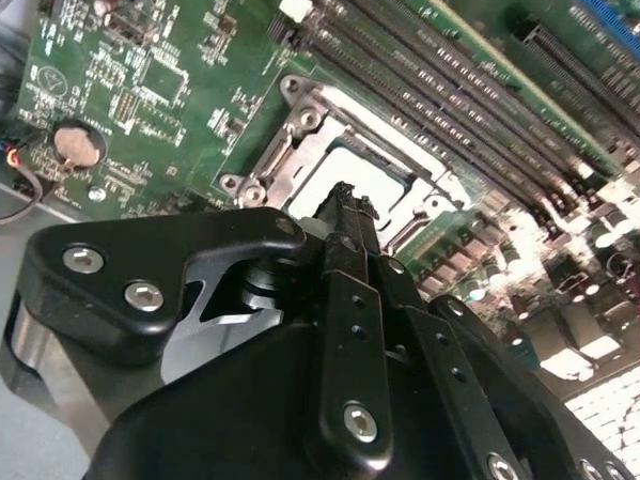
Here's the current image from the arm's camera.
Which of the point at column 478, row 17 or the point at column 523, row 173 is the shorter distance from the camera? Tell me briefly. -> Should be the point at column 478, row 17.
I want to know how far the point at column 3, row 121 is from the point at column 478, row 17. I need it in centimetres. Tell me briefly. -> About 22.4 cm, straight-line.
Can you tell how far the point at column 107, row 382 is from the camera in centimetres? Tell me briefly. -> The point at column 107, row 382 sits about 6.6 cm away.
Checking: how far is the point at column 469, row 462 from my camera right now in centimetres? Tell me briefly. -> That's 6.4 cm.
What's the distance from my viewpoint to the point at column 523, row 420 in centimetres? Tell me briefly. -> 9.0 cm from the camera.
